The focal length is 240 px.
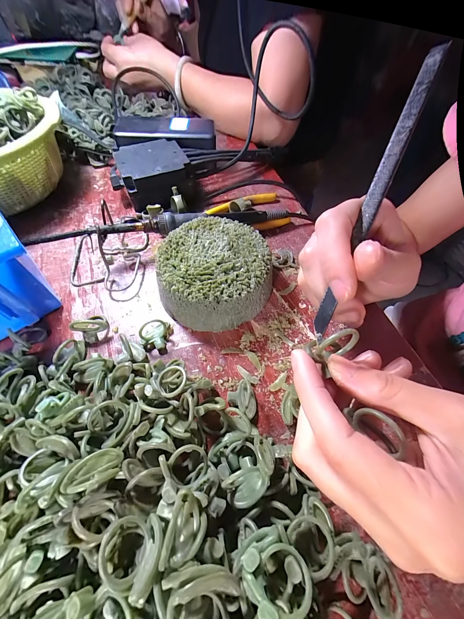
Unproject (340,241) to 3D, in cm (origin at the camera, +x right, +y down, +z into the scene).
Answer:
(5.4, -3.4, 12.1)

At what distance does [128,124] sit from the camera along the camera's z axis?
317 mm

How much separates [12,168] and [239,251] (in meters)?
0.249

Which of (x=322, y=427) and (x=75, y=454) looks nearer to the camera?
(x=322, y=427)

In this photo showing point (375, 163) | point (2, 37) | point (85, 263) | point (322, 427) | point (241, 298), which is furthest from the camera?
point (375, 163)

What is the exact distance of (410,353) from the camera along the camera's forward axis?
0.689ft

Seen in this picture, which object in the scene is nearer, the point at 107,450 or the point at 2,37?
the point at 107,450

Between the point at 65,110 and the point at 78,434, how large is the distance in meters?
0.435

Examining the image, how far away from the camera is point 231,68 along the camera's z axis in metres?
0.551

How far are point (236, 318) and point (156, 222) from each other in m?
0.129

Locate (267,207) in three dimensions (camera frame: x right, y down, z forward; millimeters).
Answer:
(47, -134, 317)

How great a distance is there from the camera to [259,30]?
1.055ft

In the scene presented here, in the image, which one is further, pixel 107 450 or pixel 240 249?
pixel 240 249

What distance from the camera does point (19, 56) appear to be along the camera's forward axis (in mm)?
458

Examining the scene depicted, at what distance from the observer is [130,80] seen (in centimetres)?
41.2

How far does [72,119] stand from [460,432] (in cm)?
52.5

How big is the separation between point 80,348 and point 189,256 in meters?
0.121

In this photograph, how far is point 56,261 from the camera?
0.862ft

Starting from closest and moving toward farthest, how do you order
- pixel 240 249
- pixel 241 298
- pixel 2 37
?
1. pixel 241 298
2. pixel 240 249
3. pixel 2 37

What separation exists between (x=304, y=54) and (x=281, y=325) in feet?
1.269

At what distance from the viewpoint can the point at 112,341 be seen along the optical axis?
21.4 cm

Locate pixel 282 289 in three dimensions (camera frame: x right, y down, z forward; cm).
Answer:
(5.1, -2.0, 24.5)

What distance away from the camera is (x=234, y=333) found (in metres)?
0.219
